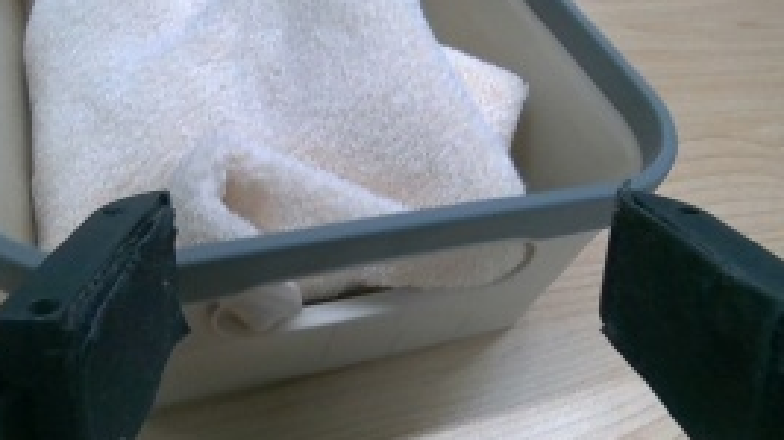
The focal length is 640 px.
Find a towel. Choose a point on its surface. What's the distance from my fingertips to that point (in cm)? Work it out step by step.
Where the fingertips would meet: at (380, 236), depth ≈ 11.4 cm
Towel: at (262, 63), depth ≈ 19.1 cm
Forward = object depth - fingertip depth = 19.1 - 11.4 = 7.7 cm
Right of the fingertips ≈ -2.9 cm
Down from the fingertips ≈ -4.7 cm
Total distance = sqrt(forward^2 + right^2 + down^2) = sqrt(7.7^2 + (-2.9)^2 + (-4.7)^2) = 9.5 cm
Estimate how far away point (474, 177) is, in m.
0.173
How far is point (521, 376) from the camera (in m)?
0.225
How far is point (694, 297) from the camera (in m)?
0.080
